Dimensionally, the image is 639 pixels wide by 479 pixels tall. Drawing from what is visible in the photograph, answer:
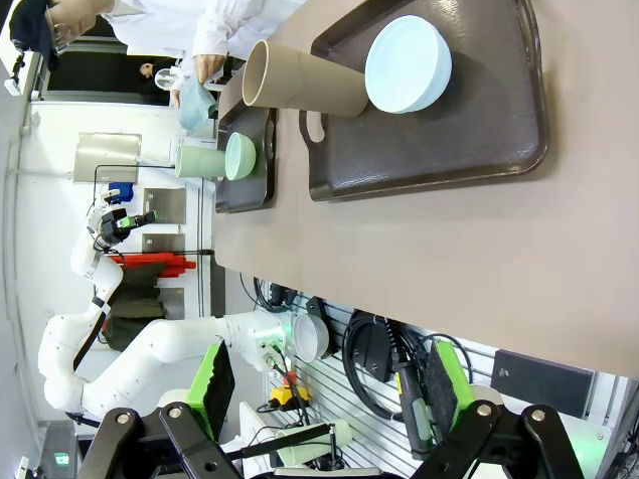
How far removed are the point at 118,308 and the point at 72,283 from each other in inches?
24.01

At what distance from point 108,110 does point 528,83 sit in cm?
420.2

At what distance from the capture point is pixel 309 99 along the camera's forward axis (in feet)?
1.454

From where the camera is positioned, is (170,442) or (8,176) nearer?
(170,442)

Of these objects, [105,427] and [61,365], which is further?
[61,365]

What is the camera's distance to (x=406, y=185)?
16.22 inches

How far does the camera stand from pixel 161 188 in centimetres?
386.4

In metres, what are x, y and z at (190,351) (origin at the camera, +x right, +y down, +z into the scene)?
(-0.339, 0.293, 0.891)

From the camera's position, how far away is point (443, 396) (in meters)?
0.111

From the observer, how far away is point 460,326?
0.366 m

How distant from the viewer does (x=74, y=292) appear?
135.70 inches

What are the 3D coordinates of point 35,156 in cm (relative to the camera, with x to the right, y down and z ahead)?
(-307.9, -91.8, 305.2)

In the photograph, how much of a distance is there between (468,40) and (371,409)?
672 mm

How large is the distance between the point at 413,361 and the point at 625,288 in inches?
16.19

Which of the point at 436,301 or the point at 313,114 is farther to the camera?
the point at 313,114

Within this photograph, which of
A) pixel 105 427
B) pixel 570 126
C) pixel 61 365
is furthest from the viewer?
pixel 61 365

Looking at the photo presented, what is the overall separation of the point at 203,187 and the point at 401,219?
157.51 inches

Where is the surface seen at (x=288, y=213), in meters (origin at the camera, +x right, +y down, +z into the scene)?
(-0.061, -0.050, 0.711)

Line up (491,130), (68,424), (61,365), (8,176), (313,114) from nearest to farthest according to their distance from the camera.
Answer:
(491,130)
(313,114)
(61,365)
(8,176)
(68,424)

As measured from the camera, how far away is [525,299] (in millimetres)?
300

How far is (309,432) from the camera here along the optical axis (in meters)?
0.676

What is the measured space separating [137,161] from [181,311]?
189.3cm

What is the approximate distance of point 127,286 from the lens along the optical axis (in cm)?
379.5
